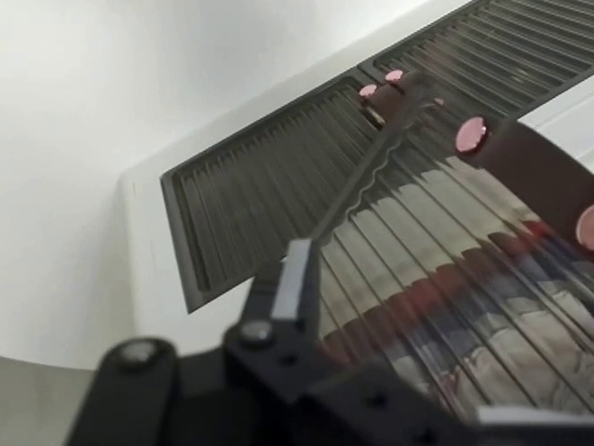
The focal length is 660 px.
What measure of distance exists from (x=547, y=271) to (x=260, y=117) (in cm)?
30.4

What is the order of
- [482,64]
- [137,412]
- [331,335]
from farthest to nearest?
[482,64] → [331,335] → [137,412]

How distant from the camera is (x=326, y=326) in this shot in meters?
0.365

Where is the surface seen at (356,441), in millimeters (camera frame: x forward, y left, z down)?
(88, -8, 29)

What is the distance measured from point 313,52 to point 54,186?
25.8 cm

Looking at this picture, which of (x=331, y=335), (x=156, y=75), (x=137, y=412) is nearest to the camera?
(x=137, y=412)

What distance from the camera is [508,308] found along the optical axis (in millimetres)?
379

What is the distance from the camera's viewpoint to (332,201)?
441 millimetres

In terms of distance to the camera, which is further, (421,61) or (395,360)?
(421,61)

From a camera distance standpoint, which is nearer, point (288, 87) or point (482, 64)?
point (482, 64)

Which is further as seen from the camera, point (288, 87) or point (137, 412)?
point (288, 87)

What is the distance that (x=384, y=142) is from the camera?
1.499 ft

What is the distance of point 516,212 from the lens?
35.6cm

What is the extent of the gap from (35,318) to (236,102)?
0.927 ft

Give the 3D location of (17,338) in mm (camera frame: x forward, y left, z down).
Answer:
(670, 263, 109)

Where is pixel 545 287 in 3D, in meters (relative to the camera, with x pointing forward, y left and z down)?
(0.376, -0.146, 0.038)

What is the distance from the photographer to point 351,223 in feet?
1.359

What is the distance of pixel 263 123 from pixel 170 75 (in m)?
0.091

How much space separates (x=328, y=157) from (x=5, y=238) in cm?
31.4

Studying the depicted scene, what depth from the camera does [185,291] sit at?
0.431m

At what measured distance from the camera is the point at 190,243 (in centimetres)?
48.3

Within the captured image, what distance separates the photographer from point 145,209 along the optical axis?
1.803 ft

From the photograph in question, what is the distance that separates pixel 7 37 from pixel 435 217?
0.373 m
